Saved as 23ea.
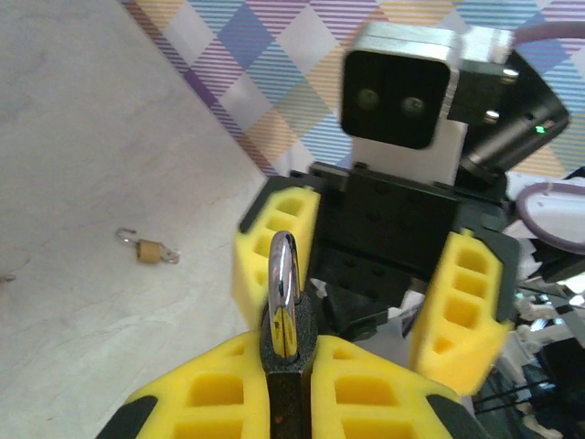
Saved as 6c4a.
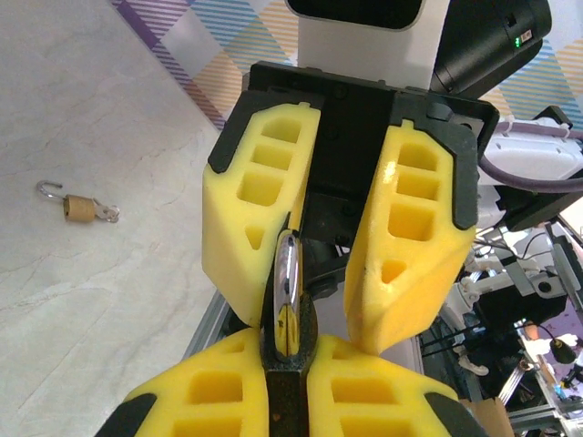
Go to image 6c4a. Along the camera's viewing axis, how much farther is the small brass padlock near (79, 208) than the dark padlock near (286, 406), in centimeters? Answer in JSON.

{"estimate_cm": 27.2}

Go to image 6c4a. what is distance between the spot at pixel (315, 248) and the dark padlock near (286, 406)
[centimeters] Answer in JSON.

{"estimate_cm": 36.5}

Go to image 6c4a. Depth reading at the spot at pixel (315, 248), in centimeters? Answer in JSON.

{"estimate_cm": 43.3}

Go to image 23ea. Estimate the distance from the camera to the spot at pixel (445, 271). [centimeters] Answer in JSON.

{"estimate_cm": 13.0}

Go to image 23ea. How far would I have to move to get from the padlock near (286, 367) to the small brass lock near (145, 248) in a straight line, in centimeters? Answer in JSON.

{"estimate_cm": 36.7}

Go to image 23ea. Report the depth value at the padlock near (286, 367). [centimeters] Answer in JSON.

{"estimate_cm": 7.2}

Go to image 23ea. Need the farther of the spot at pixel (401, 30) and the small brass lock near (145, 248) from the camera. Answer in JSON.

{"estimate": "small brass lock near (145, 248)"}

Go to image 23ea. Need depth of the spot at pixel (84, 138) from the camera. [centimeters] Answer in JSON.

{"estimate_cm": 43.4}

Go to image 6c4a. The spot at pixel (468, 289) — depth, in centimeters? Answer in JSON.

{"estimate_cm": 132.8}

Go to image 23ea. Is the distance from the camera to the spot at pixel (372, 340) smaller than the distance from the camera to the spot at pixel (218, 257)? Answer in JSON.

{"estimate": false}

